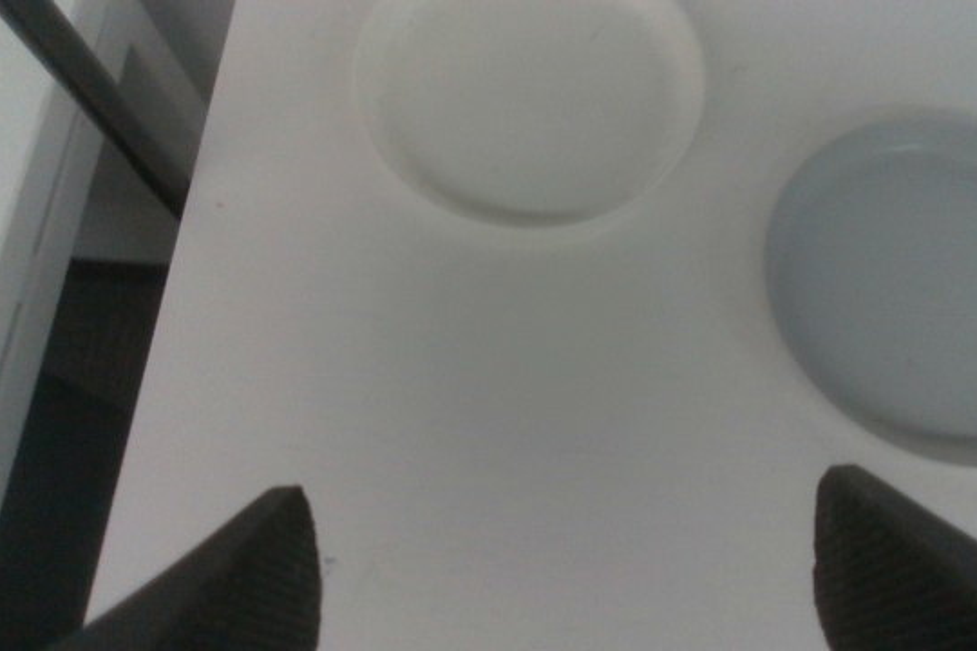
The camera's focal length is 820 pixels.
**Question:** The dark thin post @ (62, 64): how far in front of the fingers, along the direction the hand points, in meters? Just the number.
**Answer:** 0.269

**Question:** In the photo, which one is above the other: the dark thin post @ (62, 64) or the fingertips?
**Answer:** the dark thin post @ (62, 64)

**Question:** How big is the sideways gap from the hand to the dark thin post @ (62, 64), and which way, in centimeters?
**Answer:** 20.8 left

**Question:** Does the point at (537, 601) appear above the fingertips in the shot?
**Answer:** no

